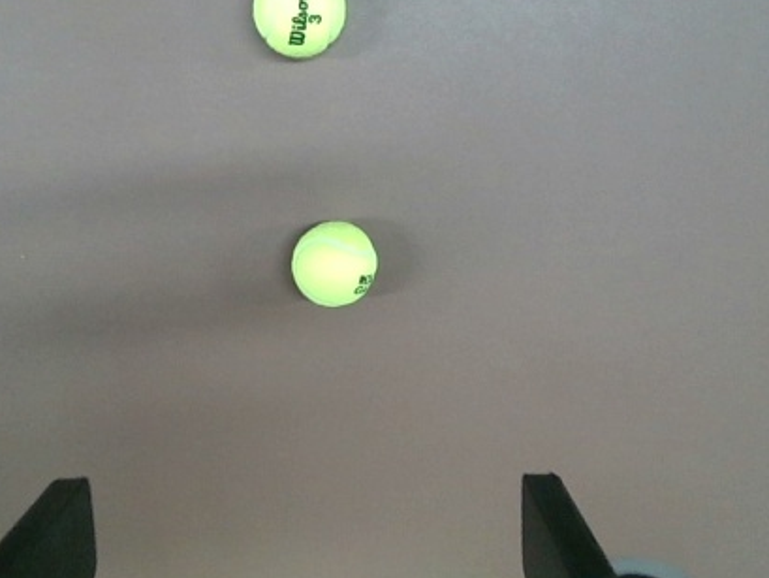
Input: Along the gripper's pointing direction, how far is the fingertip plane from the tennis ball at (299, 8) in m?
Output: Roughly 0.377 m
Input: right shift needed to reach the tennis ball at (299, 8)?
Output: No
Input: For the tennis ball at (299, 8), give the up-or-down offset from the gripper's boresight in the wrist image. In m, please.
Output: Up 0.170 m
